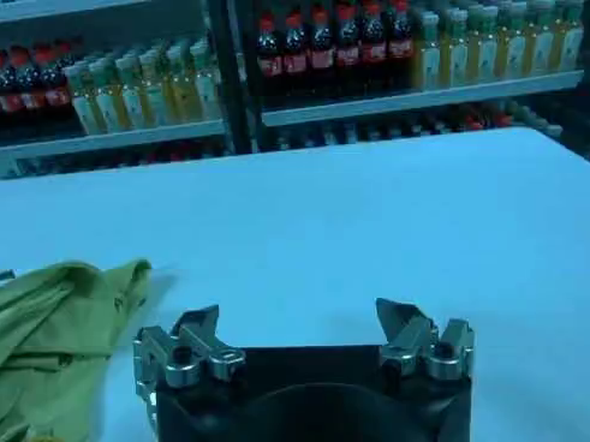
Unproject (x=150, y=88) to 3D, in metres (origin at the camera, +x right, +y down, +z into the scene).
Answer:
(-0.339, -0.311, 0.934)

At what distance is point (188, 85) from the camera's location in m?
0.94

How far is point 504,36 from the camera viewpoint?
85.6cm

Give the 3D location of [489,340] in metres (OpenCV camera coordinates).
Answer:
(0.130, 0.080, 0.264)

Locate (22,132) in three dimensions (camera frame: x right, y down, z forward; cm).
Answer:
(-70.4, -22.7, 101.3)

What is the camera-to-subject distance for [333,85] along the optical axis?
3.043 feet

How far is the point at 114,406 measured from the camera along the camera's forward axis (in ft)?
0.81

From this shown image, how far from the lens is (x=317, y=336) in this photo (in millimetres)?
288

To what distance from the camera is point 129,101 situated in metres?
0.95

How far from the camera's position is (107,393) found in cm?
25.5

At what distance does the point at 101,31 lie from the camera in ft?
3.75

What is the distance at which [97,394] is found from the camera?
0.25 metres

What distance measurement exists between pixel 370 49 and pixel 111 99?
619mm
